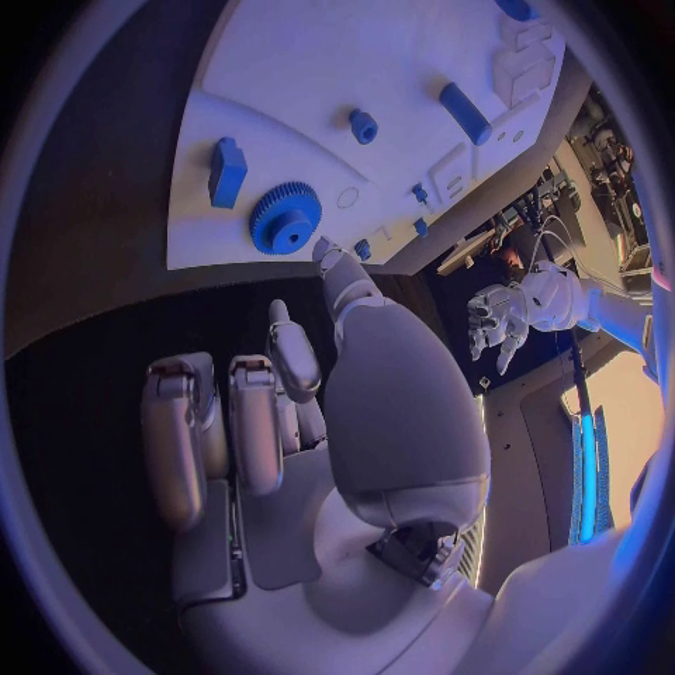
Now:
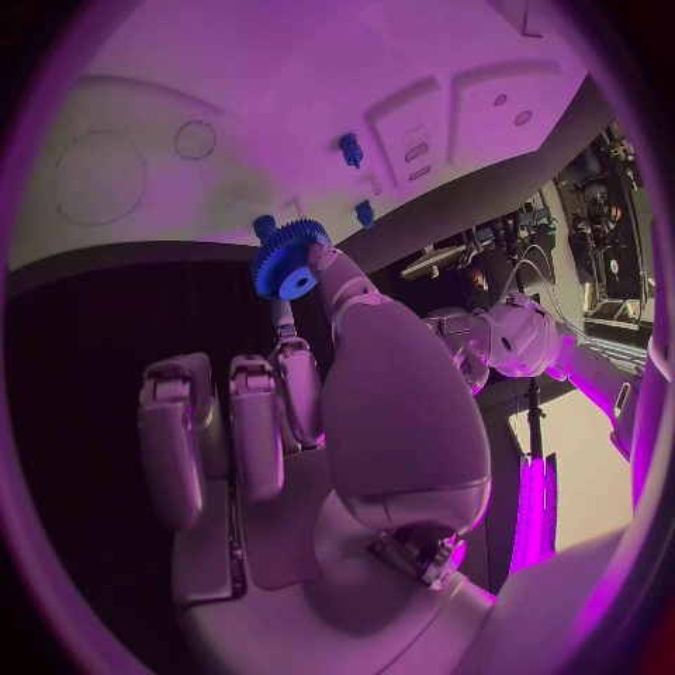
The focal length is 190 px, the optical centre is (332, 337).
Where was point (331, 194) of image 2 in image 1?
[402, 219]
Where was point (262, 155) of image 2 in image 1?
[374, 203]
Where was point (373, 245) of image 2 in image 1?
[420, 249]
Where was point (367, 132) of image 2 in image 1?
[428, 181]
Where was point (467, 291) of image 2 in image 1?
[504, 274]
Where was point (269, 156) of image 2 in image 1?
[377, 203]
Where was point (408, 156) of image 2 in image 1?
[449, 186]
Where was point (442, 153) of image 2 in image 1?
[469, 177]
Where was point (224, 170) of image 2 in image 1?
[353, 213]
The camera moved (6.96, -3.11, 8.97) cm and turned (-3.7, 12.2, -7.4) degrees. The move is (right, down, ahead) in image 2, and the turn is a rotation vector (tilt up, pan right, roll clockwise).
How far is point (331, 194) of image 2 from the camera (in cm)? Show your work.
Match in image 1: (402, 219)
Lens distortion: too large to triangulate
Estimated depth ≈ 17.2 cm
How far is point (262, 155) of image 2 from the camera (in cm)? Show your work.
Match in image 1: (374, 203)
Lens distortion: too large to triangulate
Estimated depth ≈ 9.9 cm
